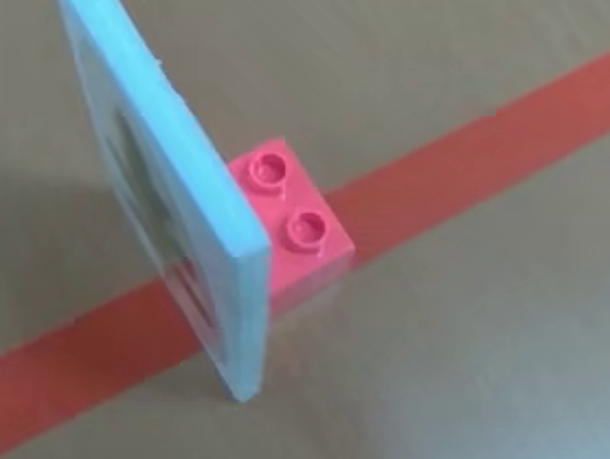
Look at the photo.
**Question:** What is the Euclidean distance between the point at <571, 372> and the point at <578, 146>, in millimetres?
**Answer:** 61 mm

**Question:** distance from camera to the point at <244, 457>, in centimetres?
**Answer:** 19.3 cm

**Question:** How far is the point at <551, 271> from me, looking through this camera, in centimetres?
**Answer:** 21.2 cm

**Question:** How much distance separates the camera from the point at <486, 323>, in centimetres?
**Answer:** 20.6 cm

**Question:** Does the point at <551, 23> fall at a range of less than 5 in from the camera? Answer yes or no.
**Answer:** no

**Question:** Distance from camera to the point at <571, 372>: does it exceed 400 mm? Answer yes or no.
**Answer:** no

